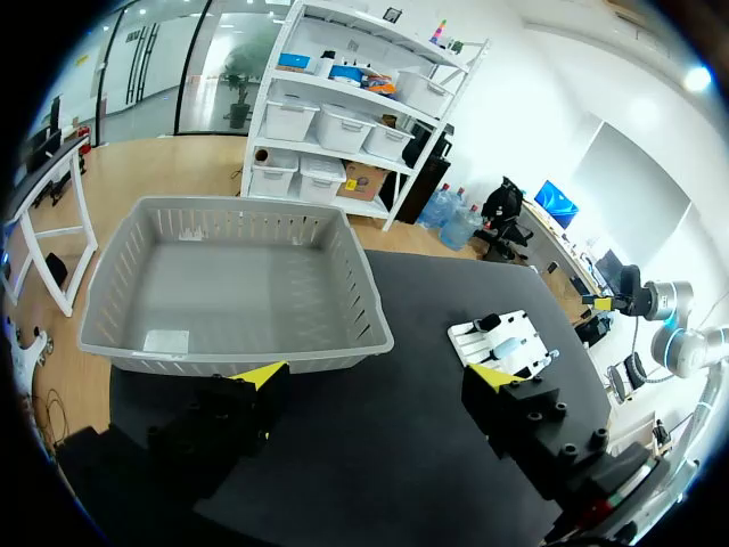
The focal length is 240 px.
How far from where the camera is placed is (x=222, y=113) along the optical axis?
6.544 ft

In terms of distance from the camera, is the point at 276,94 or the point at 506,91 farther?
the point at 506,91

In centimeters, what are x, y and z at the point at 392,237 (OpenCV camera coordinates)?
(13.6, -33.7, 197.0)

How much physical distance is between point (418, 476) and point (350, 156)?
1.562 m

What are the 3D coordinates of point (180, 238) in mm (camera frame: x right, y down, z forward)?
(-308, -62, 282)

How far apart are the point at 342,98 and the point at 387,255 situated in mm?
1614

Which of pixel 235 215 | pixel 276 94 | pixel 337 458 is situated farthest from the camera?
pixel 276 94

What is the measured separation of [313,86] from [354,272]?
1712mm

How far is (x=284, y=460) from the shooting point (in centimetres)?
17.6

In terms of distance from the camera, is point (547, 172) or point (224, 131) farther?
point (547, 172)

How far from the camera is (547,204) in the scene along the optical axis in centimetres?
230.3

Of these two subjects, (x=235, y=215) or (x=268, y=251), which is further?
(x=268, y=251)

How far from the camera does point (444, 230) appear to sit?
2210mm

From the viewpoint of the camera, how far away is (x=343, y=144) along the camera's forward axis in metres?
1.286

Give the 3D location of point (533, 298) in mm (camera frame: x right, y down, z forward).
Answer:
(496, 62, 637)

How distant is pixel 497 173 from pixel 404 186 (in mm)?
1394

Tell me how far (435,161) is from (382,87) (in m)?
0.820

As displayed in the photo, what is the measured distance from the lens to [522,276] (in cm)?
70.4

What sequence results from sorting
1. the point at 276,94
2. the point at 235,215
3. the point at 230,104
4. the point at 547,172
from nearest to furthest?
the point at 235,215
the point at 276,94
the point at 230,104
the point at 547,172

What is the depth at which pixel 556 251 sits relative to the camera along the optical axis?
86.56 inches

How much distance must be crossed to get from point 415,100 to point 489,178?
157.0 centimetres

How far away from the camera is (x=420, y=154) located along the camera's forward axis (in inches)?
60.17

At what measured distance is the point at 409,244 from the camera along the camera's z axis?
1.999 meters
